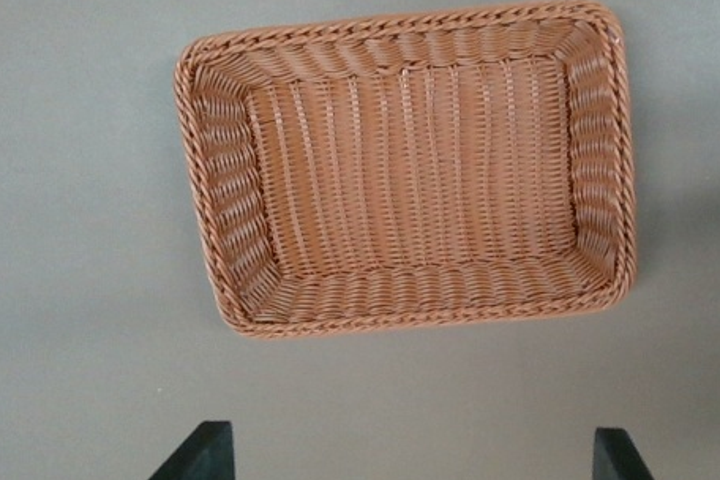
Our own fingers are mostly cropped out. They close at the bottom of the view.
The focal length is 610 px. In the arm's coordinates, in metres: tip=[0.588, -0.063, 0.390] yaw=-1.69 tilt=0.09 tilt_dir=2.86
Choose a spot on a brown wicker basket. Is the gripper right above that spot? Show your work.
Brown wicker basket: at (397, 168)
Going straight down, the gripper lands at: (447, 224)
Error right in the image ≈ -0.043 m
Error up in the image ≈ 0.051 m
Image right, in the arm's axes = (cos(yaw), sin(yaw)) = (cos(-1.69), sin(-1.69)) = (-0.119, -0.993)
Image up, in the arm's axes = (-sin(yaw), cos(yaw)) = (0.993, -0.119)
Move = error right * image right + error up * image up = -0.043 * (-0.119, -0.993) + 0.051 * (0.993, -0.119) = (0.056, 0.037) m
Goal = tip + move = (0.588, -0.063) + (0.056, 0.037) = (0.644, -0.026) m
Distance to move = sqrt(0.056^2 + 0.037^2) = 0.067 m
Lined up (within 0.02 m)? 0.067 >= 0.02, so no
